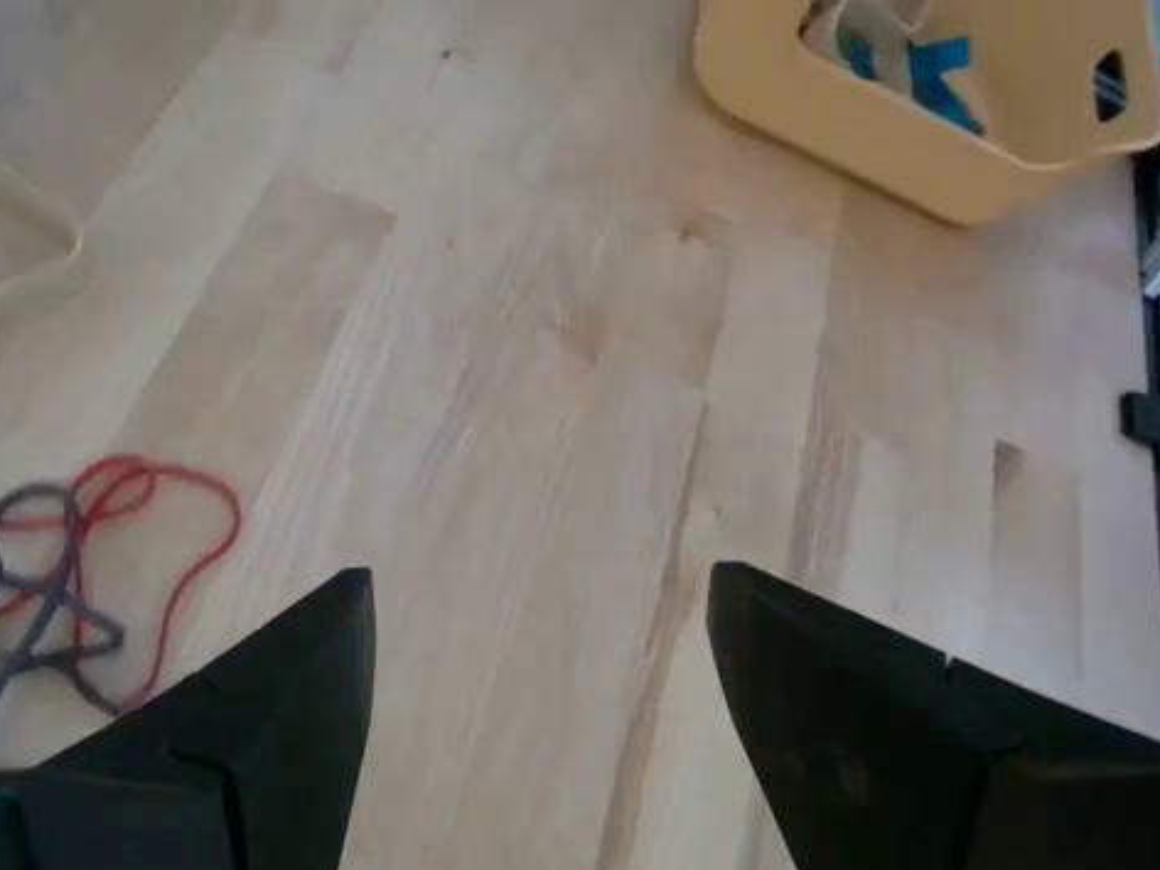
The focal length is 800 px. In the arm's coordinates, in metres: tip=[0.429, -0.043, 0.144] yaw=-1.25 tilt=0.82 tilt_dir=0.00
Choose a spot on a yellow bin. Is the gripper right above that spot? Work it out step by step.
Yellow bin: at (967, 175)
Going straight down, the gripper lands at: (341, 704)
Gap right in the picture ≈ 0.266 m
Gap up in the picture ≈ 0.237 m
Picture right, in the arm's axes = (cos(yaw), sin(yaw)) = (cos(-1.25), sin(-1.25)) = (0.315, -0.949)
Picture up, in the arm's axes = (-sin(yaw), cos(yaw)) = (0.949, 0.315)
Move = gap right × picture right + gap up × picture up = 0.266 × (0.315, -0.949) + 0.237 × (0.949, 0.315) = (0.309, -0.178) m
Target = tip + move = (0.429, -0.043) + (0.309, -0.178) = (0.738, -0.221) m
Distance to move = √(0.309² + (-0.178)²) = 0.357 m
Lined up (within 0.02 m)? 0.357 ≥ 0.02, so no
